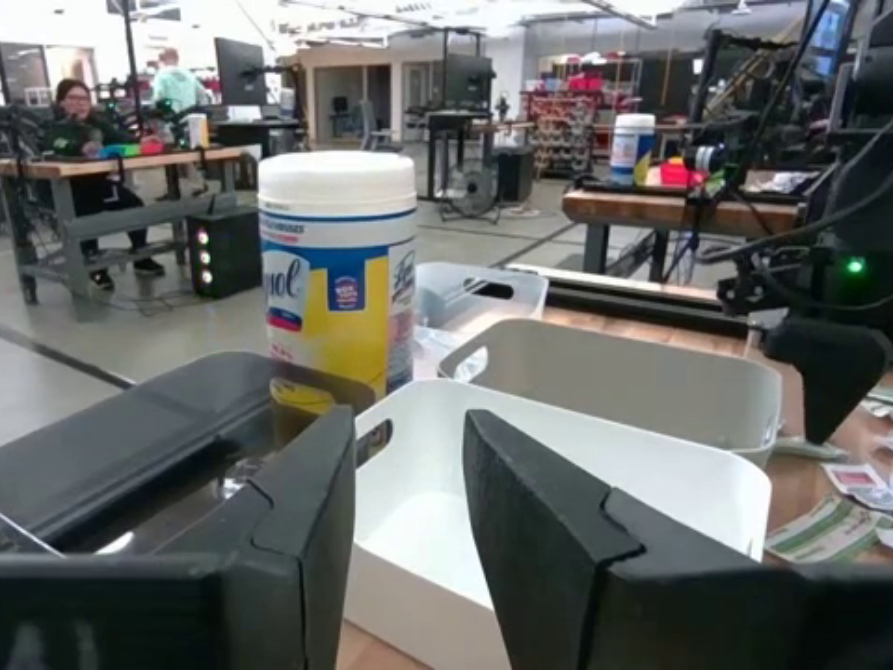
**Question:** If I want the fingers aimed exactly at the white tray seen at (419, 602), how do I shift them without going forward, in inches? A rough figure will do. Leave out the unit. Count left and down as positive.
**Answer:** -1, 6

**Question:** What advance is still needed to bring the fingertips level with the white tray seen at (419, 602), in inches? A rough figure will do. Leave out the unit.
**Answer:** 4

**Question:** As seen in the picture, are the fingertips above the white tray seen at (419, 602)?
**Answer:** yes

